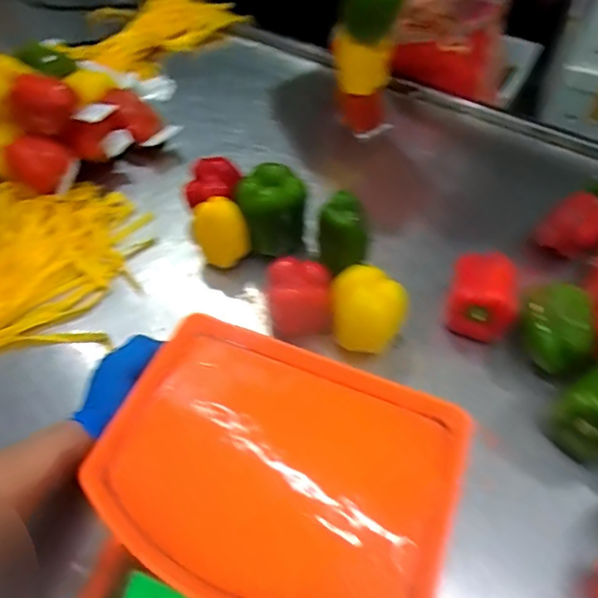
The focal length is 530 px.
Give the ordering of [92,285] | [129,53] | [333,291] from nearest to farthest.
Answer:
[333,291], [92,285], [129,53]

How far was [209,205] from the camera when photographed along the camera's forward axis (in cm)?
68.3

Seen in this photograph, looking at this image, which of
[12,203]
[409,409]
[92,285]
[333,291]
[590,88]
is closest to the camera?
[409,409]

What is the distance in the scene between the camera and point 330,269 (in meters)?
0.62

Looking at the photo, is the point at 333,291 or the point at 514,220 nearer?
the point at 333,291

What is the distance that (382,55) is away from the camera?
2.653 ft

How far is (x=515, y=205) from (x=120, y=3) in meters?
0.95

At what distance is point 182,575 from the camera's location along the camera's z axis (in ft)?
1.29

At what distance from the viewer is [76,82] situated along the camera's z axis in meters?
0.84

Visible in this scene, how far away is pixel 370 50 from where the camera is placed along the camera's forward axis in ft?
2.61

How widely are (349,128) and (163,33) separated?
0.44 meters

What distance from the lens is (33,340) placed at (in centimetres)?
63.9

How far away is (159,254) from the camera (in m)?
0.74

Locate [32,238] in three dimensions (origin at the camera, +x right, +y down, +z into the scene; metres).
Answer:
(-0.358, -0.081, 0.709)

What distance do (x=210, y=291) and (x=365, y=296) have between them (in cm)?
21.4

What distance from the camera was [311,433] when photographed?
505 mm

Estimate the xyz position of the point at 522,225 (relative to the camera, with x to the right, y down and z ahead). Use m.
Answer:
(0.344, -0.113, 0.809)

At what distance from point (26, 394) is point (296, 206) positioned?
397 millimetres

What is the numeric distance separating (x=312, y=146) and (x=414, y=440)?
61.3 cm

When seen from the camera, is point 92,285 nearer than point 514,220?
Yes

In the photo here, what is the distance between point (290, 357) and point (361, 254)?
0.21m

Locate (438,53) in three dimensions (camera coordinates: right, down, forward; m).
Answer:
(0.232, -0.409, 0.879)

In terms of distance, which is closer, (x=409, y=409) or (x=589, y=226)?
(x=409, y=409)
